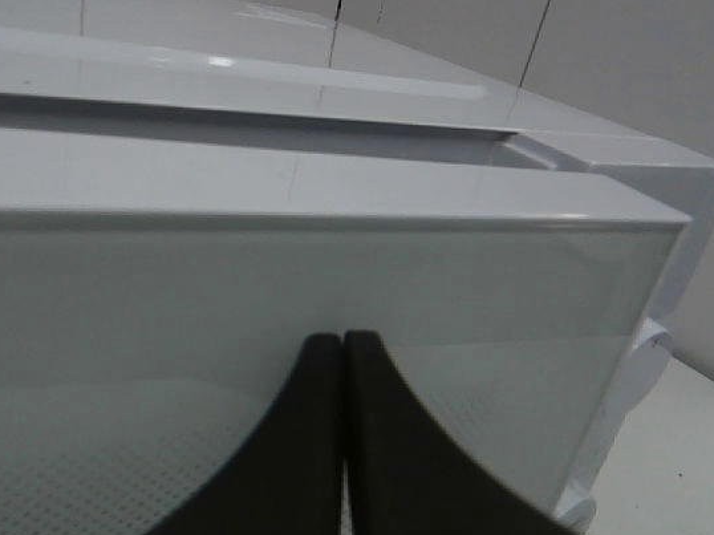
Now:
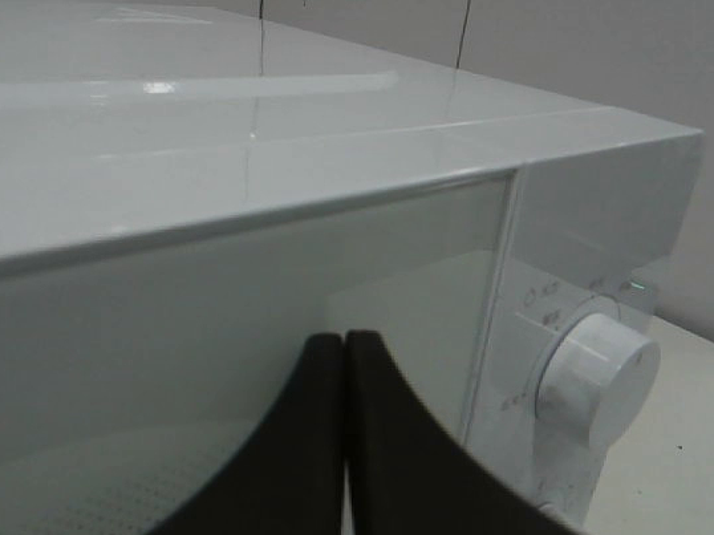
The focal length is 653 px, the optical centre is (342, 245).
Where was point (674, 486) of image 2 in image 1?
[667, 500]
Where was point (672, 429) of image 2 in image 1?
[672, 453]
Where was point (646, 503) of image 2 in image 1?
[640, 510]
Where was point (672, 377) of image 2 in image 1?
[678, 410]
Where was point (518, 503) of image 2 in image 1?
on the gripper
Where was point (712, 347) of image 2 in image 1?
out of view
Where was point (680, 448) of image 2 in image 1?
[677, 470]
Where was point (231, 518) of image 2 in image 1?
on the gripper
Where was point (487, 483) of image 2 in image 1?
on the gripper
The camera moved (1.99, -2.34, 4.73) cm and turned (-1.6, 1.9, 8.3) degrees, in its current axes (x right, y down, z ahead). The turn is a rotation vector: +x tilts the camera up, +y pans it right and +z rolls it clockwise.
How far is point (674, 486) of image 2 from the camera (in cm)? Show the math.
Match in image 1: (667, 500)
Lens distortion: small
With the camera's turn undone = (667, 500) rotated by (1.6, -1.9, -8.3) degrees = (669, 429)
Shift in y = 429 − 486 = -57 px
Pixels from centre = 429 − 245 = 184 px
Depth = (focal length × move down − pixels from centre × move ahead) ÷ shift = (653 × (-2.34) − 184 × 4.73) ÷ (-57) = (-1528.02 − 870.32) ÷ (-57) = -2398.34 ÷ (-57) = 42.1 cm
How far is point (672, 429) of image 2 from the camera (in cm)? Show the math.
Match in image 1: (672, 453)
Lens distortion: small
With the camera's turn undone = (672, 453) rotated by (1.6, -1.9, -8.3) degrees = (667, 383)
Shift in y = 383 − 429 = -46 px
Pixels from centre = 383 − 245 = 138 px
Depth = (focal length × move down − pixels from centre × move ahead) ÷ shift = (653 × (-2.34) − 138 × 4.73) ÷ (-46) = (-1528.02 − 652.74) ÷ (-46) = -2180.76 ÷ (-46) = 47.4 cm
